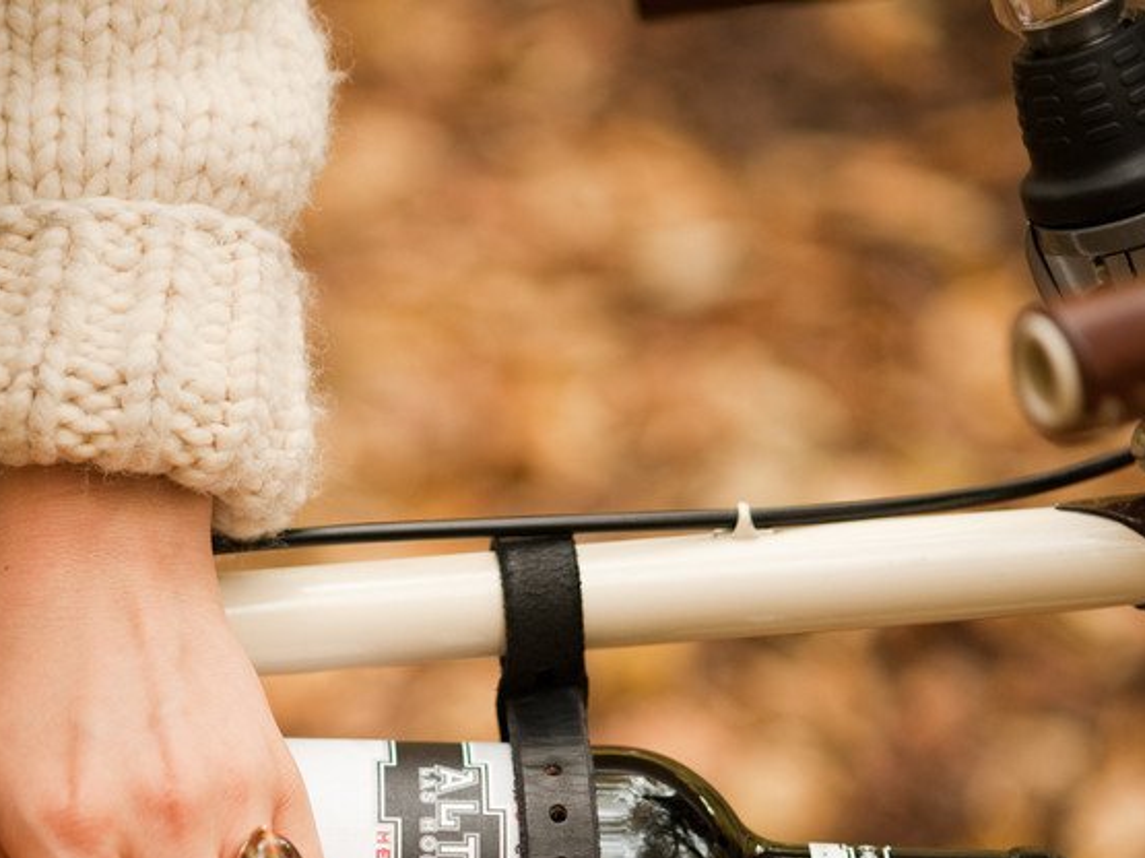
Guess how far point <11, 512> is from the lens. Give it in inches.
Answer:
about 28 inches
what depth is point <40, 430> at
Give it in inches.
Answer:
about 27 inches
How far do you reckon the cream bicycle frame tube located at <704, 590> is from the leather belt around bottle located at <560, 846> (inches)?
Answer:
about 3 inches
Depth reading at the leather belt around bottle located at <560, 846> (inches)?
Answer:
about 28 inches
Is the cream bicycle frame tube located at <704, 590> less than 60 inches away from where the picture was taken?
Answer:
yes
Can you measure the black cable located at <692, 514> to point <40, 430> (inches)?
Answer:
about 8 inches
